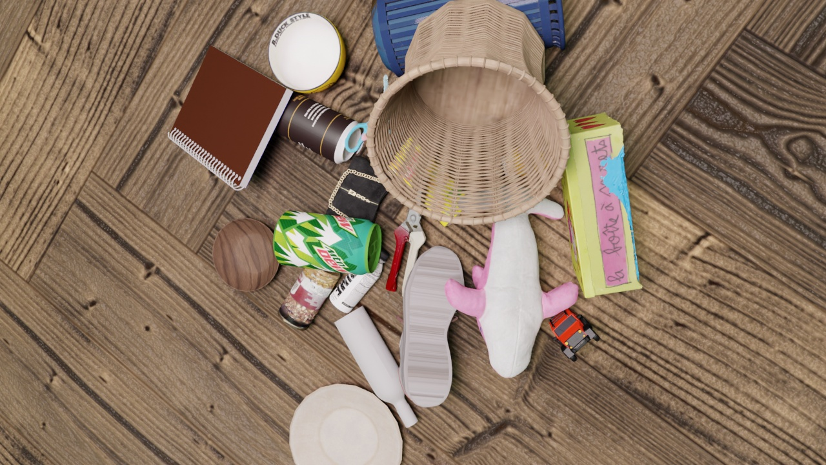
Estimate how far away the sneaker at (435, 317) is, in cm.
88.8
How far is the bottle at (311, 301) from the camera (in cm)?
93.7
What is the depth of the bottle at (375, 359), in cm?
91.9
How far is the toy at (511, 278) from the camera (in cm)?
84.3
